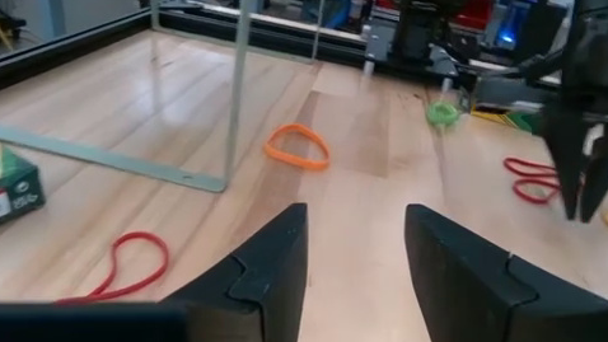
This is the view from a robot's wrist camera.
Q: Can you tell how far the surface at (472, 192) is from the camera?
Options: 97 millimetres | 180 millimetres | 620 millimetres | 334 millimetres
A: 334 millimetres
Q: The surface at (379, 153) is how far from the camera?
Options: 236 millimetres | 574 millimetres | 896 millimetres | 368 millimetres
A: 368 millimetres
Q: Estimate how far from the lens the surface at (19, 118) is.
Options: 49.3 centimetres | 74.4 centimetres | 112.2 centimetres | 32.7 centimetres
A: 32.7 centimetres
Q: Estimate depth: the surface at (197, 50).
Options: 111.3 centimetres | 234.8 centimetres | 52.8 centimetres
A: 52.8 centimetres
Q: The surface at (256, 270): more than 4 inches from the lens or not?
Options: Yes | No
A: No
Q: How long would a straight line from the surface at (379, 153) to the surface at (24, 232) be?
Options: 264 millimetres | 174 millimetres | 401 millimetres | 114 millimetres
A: 264 millimetres
